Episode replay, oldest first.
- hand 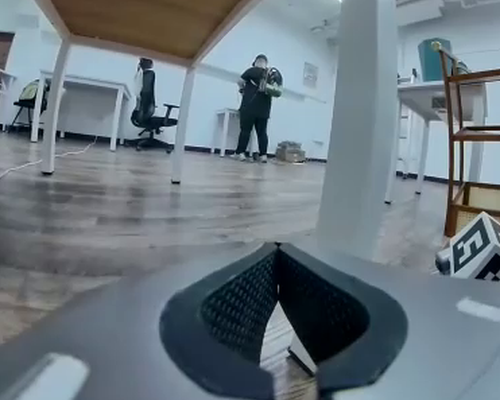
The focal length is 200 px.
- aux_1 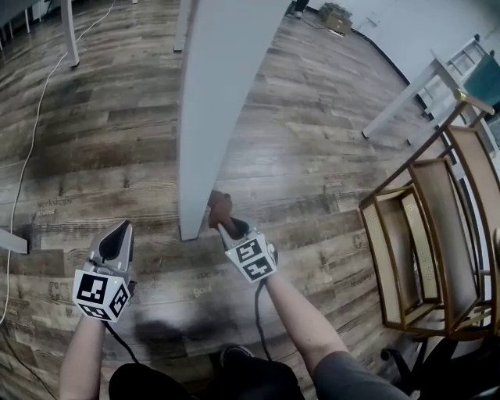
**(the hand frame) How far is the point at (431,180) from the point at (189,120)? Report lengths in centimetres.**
404

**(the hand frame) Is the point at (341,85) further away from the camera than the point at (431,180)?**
Nope

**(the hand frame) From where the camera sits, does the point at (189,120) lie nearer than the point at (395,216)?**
Nope

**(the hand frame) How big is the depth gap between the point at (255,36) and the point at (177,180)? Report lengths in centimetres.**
171

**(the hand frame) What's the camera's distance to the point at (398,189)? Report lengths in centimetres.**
170

